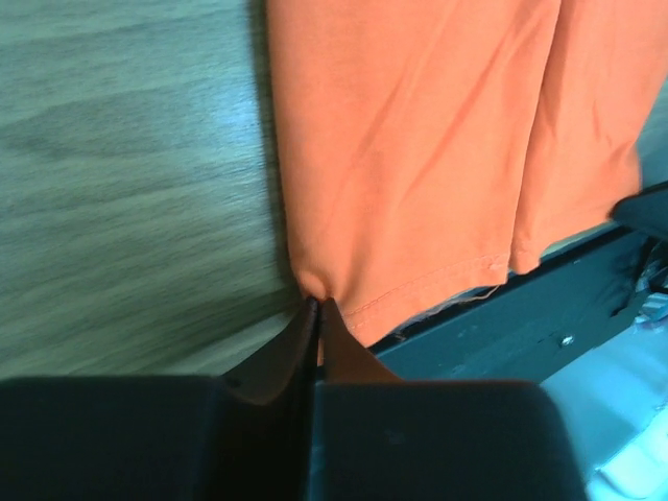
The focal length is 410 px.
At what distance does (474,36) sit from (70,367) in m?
0.166

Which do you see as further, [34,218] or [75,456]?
[34,218]

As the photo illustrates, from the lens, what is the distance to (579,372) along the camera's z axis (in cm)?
38.9

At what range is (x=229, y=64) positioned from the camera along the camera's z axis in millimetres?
104

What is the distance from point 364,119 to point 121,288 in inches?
3.48

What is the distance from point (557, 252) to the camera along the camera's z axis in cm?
26.3

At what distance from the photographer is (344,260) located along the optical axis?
0.476 feet

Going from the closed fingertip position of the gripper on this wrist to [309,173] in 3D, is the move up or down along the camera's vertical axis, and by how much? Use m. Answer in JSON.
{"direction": "up", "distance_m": 0.044}

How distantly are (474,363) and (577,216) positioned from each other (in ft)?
0.354

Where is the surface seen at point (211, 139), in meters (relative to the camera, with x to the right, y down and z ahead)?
(-0.034, -0.031, 0.110)

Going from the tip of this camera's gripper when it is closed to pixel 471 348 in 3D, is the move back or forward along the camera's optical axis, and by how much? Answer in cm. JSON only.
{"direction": "forward", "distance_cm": 10.0}

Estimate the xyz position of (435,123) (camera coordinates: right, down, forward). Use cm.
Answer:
(3.5, -4.7, 14.5)

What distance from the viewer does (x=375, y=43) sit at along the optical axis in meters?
0.119

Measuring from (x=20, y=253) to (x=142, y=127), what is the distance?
0.140ft

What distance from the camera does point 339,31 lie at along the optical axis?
11.1 cm

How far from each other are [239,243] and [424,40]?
8.7 centimetres

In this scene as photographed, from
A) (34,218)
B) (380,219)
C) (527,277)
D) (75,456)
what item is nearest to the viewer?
(75,456)

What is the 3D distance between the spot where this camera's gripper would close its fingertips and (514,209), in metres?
0.102

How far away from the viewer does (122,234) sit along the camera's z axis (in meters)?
0.109

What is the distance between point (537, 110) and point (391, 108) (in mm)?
77

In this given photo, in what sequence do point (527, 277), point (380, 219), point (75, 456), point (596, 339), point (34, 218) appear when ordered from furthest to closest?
point (596, 339) > point (527, 277) > point (380, 219) > point (34, 218) > point (75, 456)

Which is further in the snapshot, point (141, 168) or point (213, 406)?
point (141, 168)

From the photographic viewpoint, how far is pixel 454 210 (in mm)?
167

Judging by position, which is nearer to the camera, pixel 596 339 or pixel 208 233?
pixel 208 233

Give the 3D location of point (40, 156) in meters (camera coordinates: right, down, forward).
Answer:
(-0.067, -0.023, 0.092)

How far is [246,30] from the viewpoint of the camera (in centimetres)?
10.2

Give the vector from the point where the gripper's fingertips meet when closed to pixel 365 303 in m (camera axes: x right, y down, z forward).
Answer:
(0.018, 0.000, 0.009)
